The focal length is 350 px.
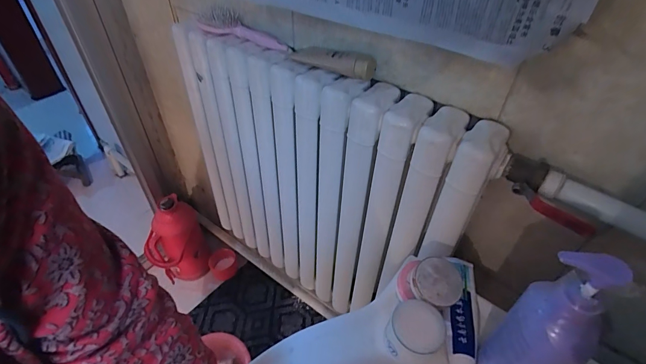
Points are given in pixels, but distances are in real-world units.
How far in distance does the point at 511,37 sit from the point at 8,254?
1.647ft

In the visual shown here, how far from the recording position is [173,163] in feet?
4.859

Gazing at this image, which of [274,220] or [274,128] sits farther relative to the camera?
[274,220]

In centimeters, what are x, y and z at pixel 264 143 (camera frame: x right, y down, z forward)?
(-13.6, -8.9, 81.9)

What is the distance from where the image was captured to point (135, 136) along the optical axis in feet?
4.096

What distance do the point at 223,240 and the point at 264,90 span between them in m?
0.949

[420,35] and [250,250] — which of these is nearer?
[420,35]

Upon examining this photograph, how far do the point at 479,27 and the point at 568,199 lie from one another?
25.0 centimetres

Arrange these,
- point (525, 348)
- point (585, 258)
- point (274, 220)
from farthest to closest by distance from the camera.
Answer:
point (274, 220)
point (525, 348)
point (585, 258)

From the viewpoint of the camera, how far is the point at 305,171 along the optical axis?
2.634ft

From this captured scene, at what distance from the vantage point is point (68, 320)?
0.749 feet

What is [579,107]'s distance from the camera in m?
0.451

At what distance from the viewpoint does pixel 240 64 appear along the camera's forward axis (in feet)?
2.217

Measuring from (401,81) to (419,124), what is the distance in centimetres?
9.0

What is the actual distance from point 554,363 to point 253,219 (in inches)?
32.76

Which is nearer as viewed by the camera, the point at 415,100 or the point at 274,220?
the point at 415,100

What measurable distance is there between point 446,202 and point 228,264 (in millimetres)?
1173

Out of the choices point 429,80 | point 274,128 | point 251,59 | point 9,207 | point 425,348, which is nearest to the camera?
point 9,207

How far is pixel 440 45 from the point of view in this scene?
0.470 m

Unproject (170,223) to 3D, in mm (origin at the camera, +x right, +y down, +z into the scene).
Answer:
(-561, 152, 1287)

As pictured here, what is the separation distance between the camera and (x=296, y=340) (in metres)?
0.512

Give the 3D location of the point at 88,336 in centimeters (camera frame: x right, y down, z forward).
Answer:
(-16.2, 10.6, 24.1)

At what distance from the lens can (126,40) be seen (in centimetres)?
109.7
